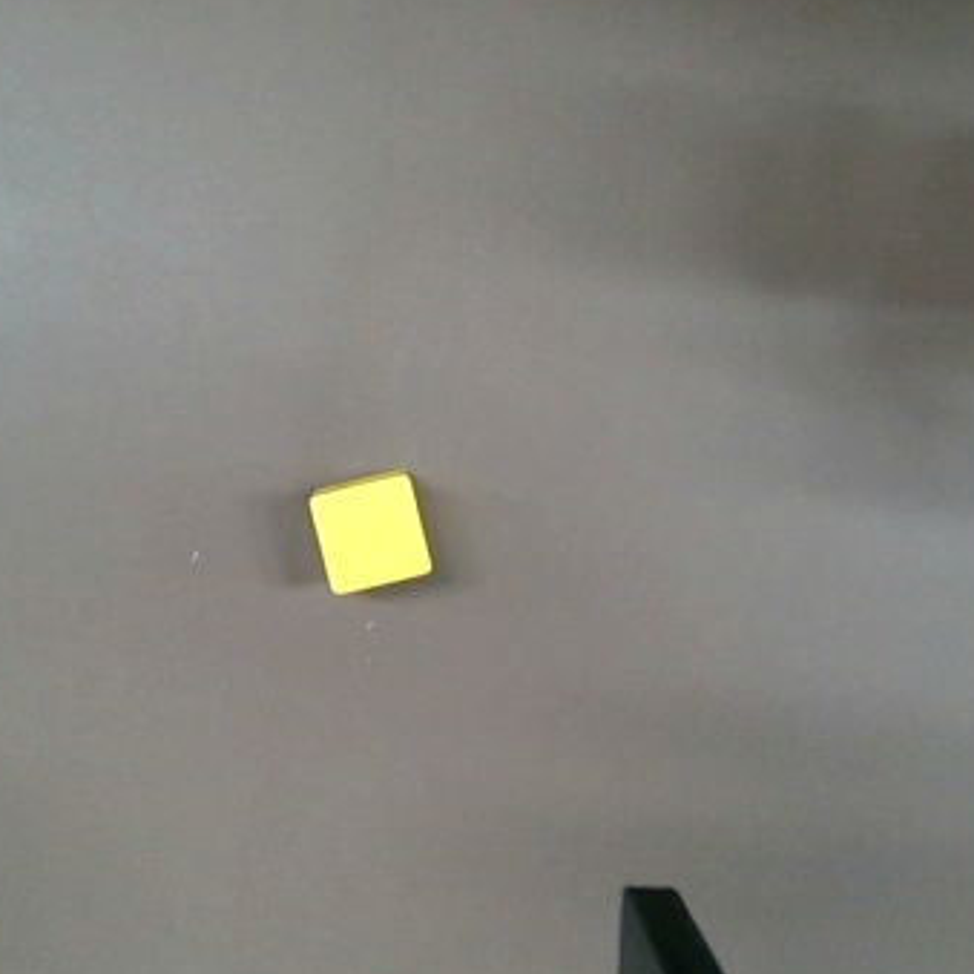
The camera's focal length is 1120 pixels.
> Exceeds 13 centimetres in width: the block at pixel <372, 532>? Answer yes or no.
No
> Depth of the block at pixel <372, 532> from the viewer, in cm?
From the viewpoint of this photo, the block at pixel <372, 532> is 53.8 centimetres away.
